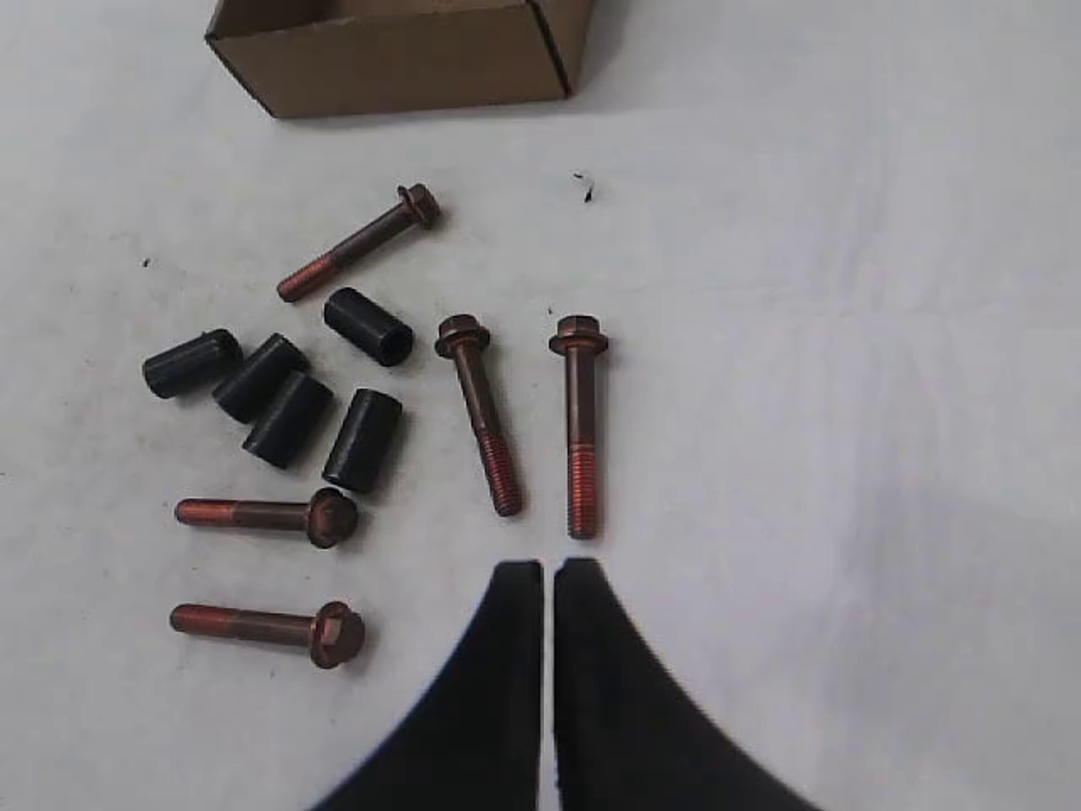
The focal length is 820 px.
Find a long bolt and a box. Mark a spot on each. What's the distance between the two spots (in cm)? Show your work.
Long bolt: pixel (418, 210), depth ≈ 37.8 cm
Box: pixel (309, 58), depth ≈ 40.7 cm
Offset across the image ≈ 9.8 cm
Depth offset = 40.7 − 37.8 = 2.9 cm
Total distance = √(offset across the image² + depth offset²) = √(9.8² + 2.9²) = 10.2 cm
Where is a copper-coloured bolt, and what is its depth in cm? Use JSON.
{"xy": [328, 516], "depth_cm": 31.0}
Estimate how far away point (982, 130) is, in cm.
34.1
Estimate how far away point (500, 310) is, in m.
0.360
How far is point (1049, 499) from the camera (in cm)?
26.2
